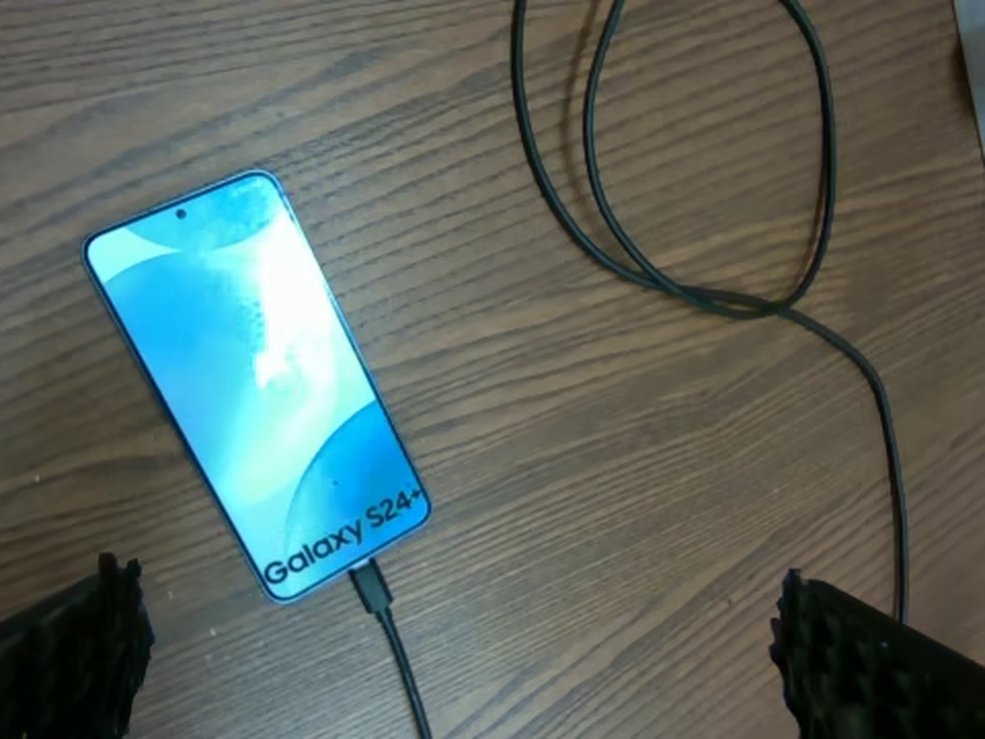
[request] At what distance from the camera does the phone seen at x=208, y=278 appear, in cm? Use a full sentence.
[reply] Looking through the camera, the phone seen at x=208, y=278 is about 24.9 cm away.
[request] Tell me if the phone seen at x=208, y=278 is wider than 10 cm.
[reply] nope
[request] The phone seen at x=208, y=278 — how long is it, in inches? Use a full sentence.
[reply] A ruler laid along the phone seen at x=208, y=278 would read about 6.2 in.
